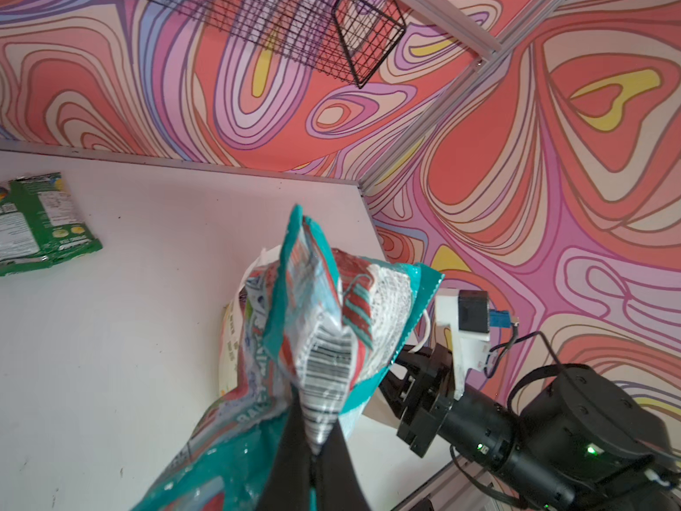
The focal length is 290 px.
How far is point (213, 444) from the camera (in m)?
0.093
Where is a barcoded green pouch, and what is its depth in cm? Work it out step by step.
Location: (33, 233)
Endpoints: (15, 179), (45, 267)
Size in the image = sqrt((45 - 15)**2 + (267 - 179)**2) = 93 px
Real size ~ 14.1 cm
Distance from the camera = focal length * real size / size in the image = 290 * 14.1 / 93 = 44.0 cm
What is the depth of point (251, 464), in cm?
8.7
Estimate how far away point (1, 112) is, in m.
0.473
